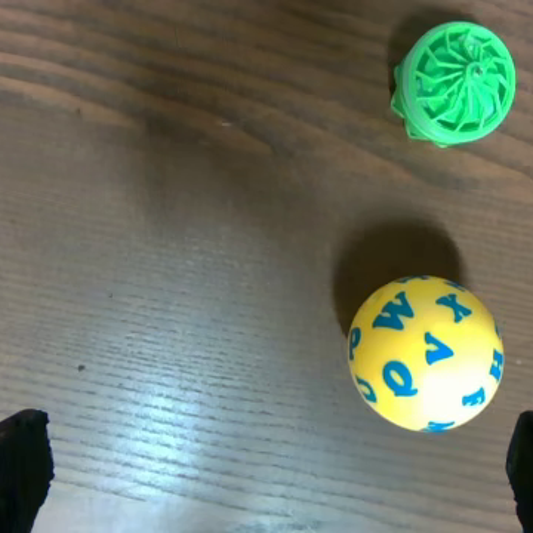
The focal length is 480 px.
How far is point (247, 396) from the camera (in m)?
0.24
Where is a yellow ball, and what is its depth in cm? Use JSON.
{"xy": [425, 345], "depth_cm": 18.2}
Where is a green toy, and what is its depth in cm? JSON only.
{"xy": [455, 74], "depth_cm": 20.5}
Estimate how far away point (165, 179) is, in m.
0.23
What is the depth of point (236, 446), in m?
0.24
